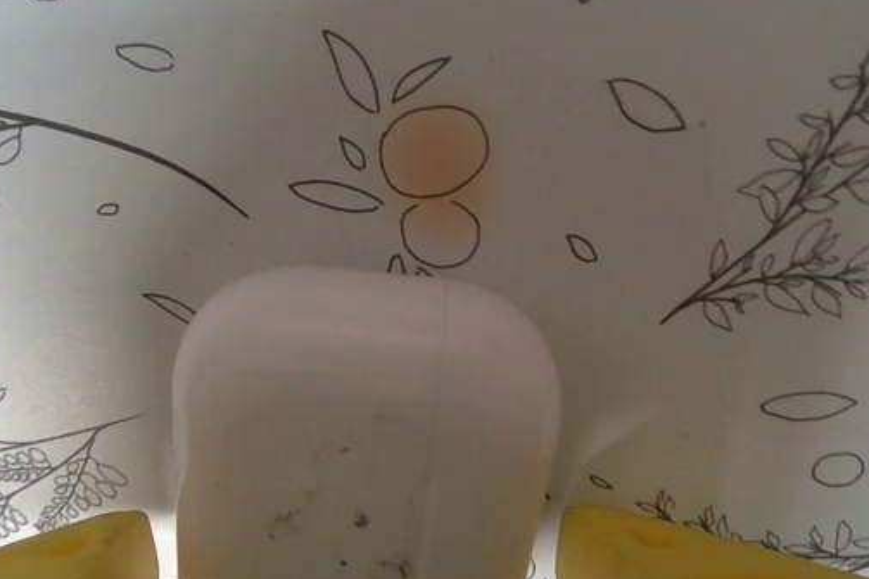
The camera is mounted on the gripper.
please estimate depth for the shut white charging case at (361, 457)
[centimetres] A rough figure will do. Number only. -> 8
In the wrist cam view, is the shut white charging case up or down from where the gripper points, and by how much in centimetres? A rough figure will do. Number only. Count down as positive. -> -2
